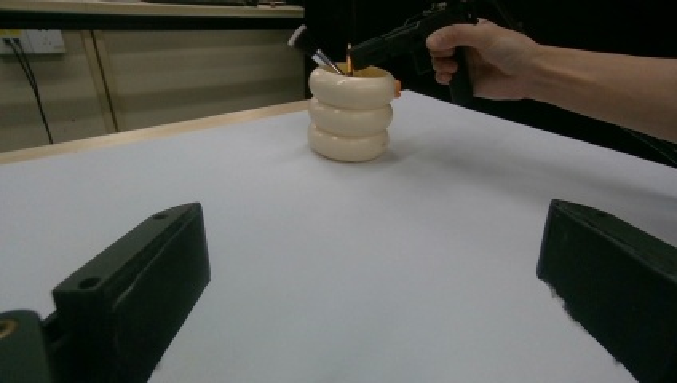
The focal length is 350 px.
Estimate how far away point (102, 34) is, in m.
1.221
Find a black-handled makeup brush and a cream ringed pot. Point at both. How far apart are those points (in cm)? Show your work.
Black-handled makeup brush: at (302, 42), depth ≈ 38.0 cm
Cream ringed pot: at (348, 106), depth ≈ 37.5 cm
Offset in the image plane ≈ 8.8 cm
Depth offset = 38.0 - 37.5 = 0.5 cm
Total distance = sqrt(offset in the image plane^2 + depth offset^2) = sqrt(8.8^2 + 0.5^2) = 8.8 cm
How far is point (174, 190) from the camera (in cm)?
32.8
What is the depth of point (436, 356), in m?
0.199
